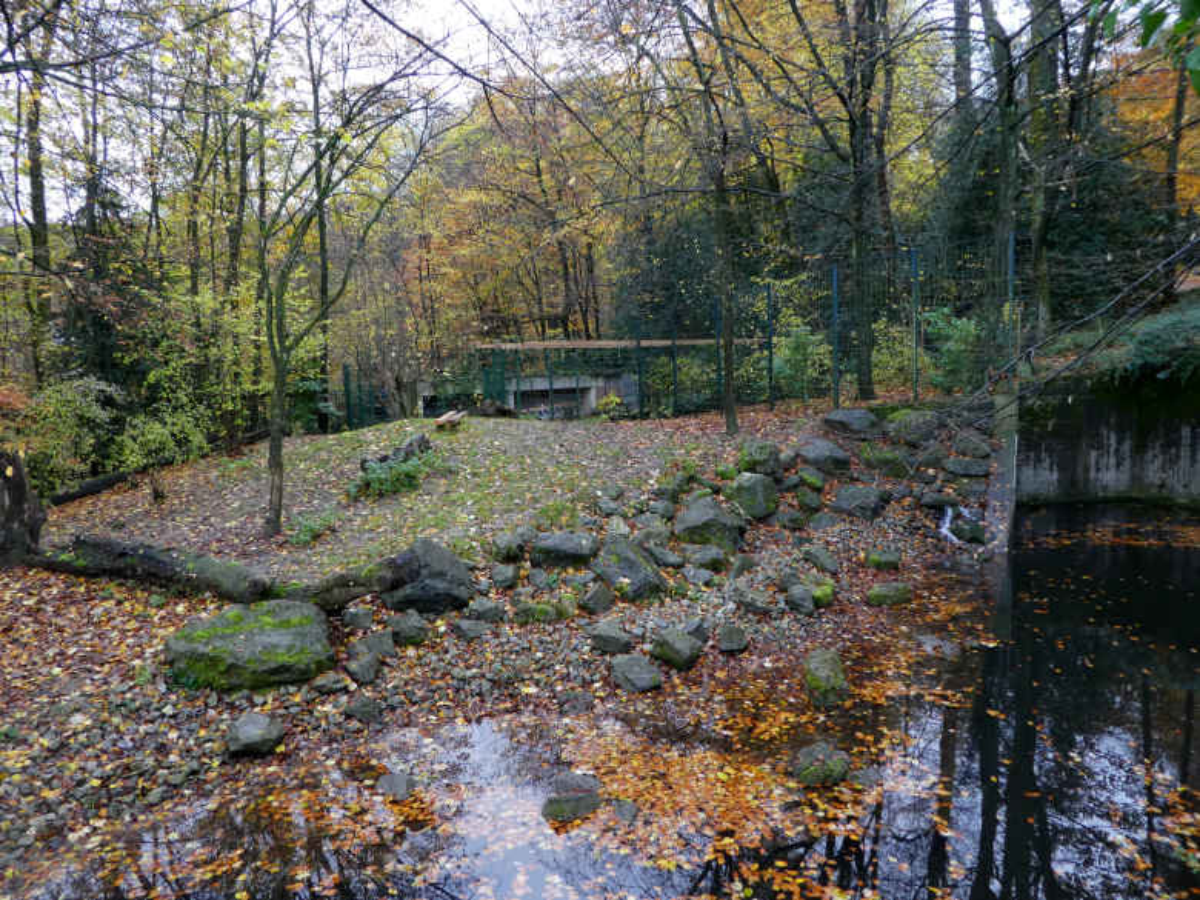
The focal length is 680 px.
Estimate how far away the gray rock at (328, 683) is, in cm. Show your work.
Edges: (309, 687), (350, 680)
True size ≈ 31.2 cm
Apparent size = √((350 - 309)² + (687 - 680)²) = 42 px
Depth = focal length × true size / apparent size = 680 × 31.2 / 42 = 505.1 cm
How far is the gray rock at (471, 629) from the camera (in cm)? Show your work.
Edges: (451, 627), (491, 630)
True size ≈ 33.8 cm
Apparent size = √((491 - 451)² + (630 - 627)²) = 40 px
Depth = focal length × true size / apparent size = 680 × 33.8 / 40 = 574.6 cm
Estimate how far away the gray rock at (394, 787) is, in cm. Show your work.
Edges: (377, 786), (415, 786)
True size ≈ 23.9 cm
Apparent size = 415 - 377 = 38 px
Depth = focal length × true size / apparent size = 680 × 23.9 / 38 = 427.7 cm
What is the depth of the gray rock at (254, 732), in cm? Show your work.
Edges: (224, 736), (284, 736)
True size ≈ 39.2 cm
Apparent size = 284 - 224 = 60 px
Depth = focal length × true size / apparent size = 680 × 39.2 / 60 = 444.3 cm
